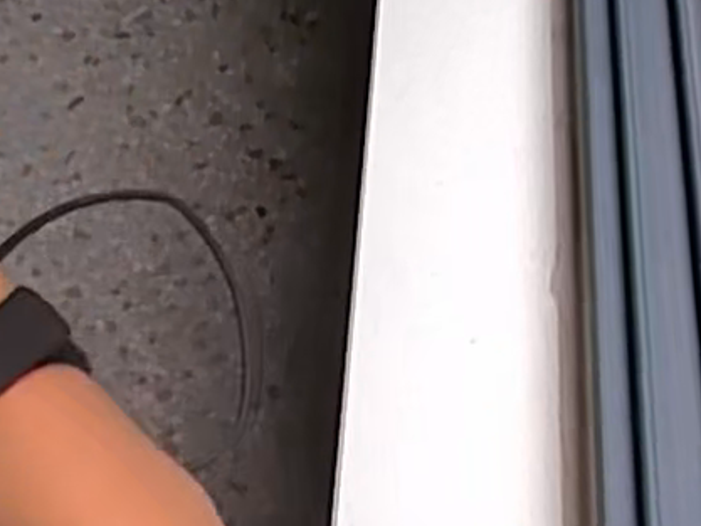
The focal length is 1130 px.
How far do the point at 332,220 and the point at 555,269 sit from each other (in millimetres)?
1048

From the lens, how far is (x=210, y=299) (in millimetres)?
1582

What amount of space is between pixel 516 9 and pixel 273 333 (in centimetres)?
93.2

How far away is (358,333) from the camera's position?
549mm

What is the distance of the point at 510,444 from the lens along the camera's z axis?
51.4cm

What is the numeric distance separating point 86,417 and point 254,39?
1.483 meters

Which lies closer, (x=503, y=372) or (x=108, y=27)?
(x=503, y=372)

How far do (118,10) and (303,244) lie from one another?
1.810ft

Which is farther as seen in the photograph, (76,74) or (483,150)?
(76,74)

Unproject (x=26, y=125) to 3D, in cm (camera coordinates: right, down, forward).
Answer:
(-49.1, -21.1, 173.5)

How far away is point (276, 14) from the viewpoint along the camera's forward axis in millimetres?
1791

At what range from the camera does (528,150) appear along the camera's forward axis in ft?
1.938

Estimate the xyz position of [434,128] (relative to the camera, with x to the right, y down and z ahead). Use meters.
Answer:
(0.045, -0.072, 0.600)

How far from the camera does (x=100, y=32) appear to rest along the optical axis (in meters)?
1.810

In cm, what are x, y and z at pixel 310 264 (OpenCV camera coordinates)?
(-5.4, 0.1, 156.6)

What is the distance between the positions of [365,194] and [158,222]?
1.061m

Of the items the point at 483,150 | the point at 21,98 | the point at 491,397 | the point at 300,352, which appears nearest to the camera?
the point at 491,397

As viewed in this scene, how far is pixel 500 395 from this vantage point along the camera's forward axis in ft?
1.722

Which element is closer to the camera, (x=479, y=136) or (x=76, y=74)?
(x=479, y=136)

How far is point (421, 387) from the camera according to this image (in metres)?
0.530

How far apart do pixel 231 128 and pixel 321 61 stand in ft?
0.566

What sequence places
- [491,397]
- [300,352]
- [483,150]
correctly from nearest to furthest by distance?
[491,397] < [483,150] < [300,352]

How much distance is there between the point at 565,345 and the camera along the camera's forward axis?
21.10 inches
